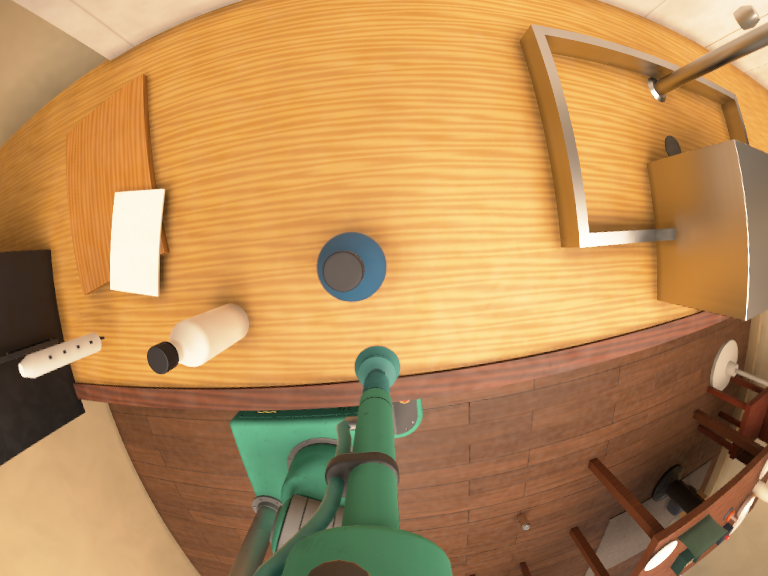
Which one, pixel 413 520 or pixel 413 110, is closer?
pixel 413 110

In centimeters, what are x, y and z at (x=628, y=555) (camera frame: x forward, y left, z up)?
(170.5, -242.5, -265.3)

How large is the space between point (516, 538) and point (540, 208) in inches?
89.86

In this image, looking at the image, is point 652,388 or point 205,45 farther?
point 652,388

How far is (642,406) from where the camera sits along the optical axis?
150.1 centimetres

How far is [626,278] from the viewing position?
0.47 m

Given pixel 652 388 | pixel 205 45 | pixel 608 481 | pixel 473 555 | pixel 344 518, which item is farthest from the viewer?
pixel 473 555

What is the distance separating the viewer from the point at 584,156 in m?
0.44

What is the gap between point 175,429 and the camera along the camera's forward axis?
1.50m

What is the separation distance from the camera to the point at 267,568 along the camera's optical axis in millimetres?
60

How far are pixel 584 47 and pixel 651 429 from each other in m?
2.35

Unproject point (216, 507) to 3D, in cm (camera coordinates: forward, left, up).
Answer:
(156.7, 110.3, -144.5)

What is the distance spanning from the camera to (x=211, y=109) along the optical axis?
17.02 inches

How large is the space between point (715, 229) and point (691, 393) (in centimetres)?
229.6

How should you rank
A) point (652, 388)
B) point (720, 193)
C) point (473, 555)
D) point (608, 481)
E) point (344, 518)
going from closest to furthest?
point (344, 518)
point (720, 193)
point (608, 481)
point (652, 388)
point (473, 555)

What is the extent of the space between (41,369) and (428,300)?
2.037 ft

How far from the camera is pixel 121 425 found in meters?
1.50

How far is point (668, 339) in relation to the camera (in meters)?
0.47

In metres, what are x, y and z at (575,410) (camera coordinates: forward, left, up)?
(1.489, -1.073, -0.686)

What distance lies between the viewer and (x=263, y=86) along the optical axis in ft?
1.41

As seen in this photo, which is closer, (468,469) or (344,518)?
(344,518)

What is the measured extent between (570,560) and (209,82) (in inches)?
137.14

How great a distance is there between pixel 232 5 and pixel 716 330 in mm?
3084
